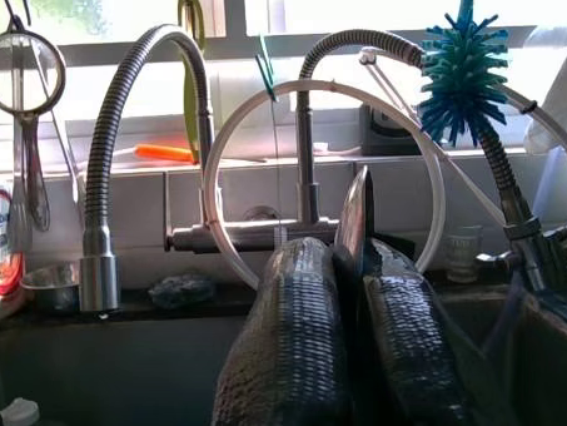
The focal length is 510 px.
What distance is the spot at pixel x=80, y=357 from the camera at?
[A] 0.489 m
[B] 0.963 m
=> A
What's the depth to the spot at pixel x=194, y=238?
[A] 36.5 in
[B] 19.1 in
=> B
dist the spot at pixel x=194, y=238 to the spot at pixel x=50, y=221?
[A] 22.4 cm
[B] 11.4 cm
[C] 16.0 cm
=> C
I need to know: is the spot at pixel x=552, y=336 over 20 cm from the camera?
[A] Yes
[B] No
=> A
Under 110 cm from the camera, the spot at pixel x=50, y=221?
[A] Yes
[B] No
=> A
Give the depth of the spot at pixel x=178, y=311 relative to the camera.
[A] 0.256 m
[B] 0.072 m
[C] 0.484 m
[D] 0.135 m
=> C
